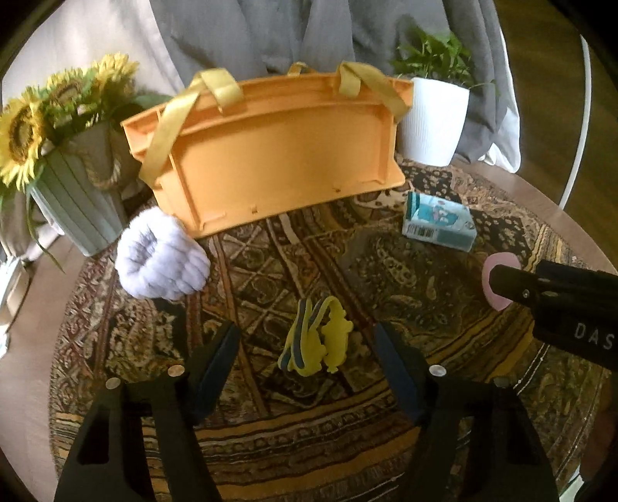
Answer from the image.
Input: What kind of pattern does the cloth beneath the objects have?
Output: An ornate, carpet-like pattern
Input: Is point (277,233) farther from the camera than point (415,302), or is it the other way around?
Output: Point (277,233)
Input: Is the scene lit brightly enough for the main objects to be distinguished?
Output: Yes, it is adequately lit
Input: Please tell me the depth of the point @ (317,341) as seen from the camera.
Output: 13.0 cm
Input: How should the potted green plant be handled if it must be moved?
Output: Grip the pot and keep it upright
